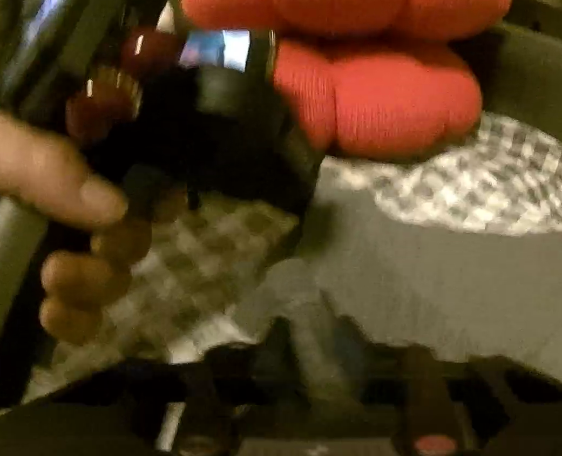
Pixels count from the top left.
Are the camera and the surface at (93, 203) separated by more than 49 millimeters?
yes
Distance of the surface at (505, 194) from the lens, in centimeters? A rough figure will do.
32 centimeters
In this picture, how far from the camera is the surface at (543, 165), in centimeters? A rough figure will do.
39 centimeters
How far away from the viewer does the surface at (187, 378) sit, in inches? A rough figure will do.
3 inches
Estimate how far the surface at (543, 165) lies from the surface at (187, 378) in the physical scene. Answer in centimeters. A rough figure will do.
47 centimeters
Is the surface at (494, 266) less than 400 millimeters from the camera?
yes
